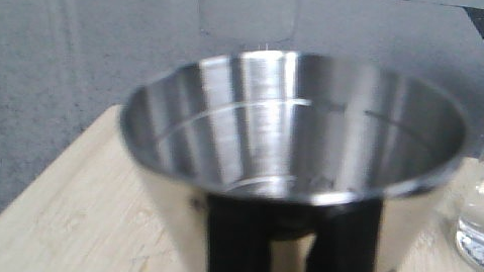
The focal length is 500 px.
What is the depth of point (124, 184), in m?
0.25
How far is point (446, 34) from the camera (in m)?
0.58
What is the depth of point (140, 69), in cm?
41.8
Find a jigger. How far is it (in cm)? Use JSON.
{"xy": [296, 170], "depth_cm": 12.1}
